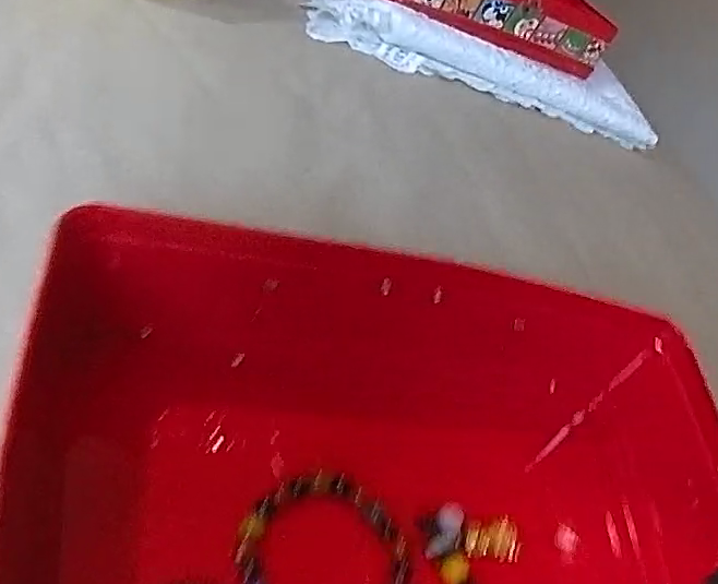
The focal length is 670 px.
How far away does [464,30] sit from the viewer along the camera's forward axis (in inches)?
22.35

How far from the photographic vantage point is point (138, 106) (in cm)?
35.2

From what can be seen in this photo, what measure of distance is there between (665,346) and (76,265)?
0.23 metres

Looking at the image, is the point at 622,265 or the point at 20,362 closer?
the point at 20,362

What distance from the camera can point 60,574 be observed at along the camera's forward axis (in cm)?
17.5

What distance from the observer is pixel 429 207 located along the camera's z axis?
381 millimetres

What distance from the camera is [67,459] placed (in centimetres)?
20.0

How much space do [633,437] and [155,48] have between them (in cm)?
36.0

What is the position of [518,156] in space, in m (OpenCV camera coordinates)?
(0.116, -0.102, 0.476)

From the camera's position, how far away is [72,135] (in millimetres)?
315

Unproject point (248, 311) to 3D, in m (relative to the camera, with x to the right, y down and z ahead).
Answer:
(-0.040, 0.007, 0.238)

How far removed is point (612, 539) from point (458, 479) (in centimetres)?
7.9

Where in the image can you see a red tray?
(534, 371)

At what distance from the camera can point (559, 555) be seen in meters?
0.25

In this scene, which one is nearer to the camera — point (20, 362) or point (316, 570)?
point (20, 362)

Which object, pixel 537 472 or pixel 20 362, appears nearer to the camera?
pixel 20 362

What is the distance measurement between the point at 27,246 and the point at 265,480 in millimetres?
142

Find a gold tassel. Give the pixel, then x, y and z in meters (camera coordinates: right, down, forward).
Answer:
[494, 541], at (0.053, 0.093, 0.239)

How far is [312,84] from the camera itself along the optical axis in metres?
0.44

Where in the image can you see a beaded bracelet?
(323, 562)
